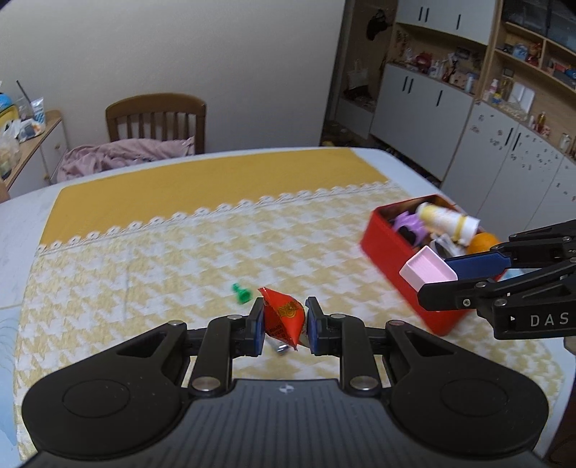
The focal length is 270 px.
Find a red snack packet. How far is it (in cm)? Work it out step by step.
Location: (284, 315)
Endpoints: (271, 336), (285, 294)
Size in pixels = √((285 - 271)² + (336 - 294)²) = 44 px
Real size ≈ 2.1 cm
Distance from the camera = focal length · real size / size in pixels = 270 · 2.1 / 44 = 12.9 cm
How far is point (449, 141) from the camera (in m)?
1.784
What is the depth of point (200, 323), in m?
0.260
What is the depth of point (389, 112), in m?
2.263
